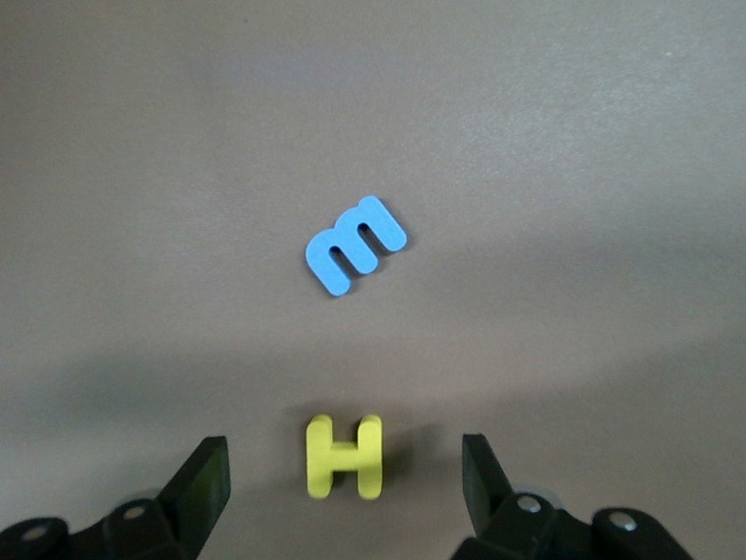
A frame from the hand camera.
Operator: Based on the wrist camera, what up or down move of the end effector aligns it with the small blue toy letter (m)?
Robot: 0.084 meters up.
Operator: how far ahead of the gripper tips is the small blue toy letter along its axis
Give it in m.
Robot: 0.017 meters.
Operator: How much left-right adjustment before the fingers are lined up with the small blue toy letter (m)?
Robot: 0.008 meters right.
